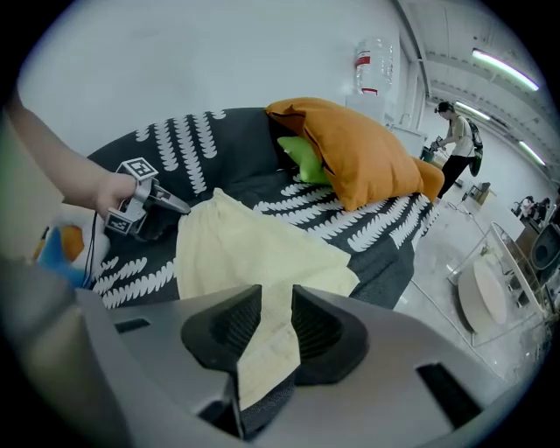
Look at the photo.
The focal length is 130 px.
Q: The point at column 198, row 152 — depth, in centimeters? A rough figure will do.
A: about 37 centimeters
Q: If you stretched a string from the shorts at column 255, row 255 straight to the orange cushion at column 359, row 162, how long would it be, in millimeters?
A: about 242 millimeters
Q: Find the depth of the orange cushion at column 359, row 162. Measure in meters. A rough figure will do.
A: about 0.20 meters
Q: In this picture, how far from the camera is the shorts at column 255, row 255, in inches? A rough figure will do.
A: about 8 inches
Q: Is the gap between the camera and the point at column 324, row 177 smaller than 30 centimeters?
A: no
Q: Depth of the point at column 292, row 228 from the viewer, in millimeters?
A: about 249 millimeters
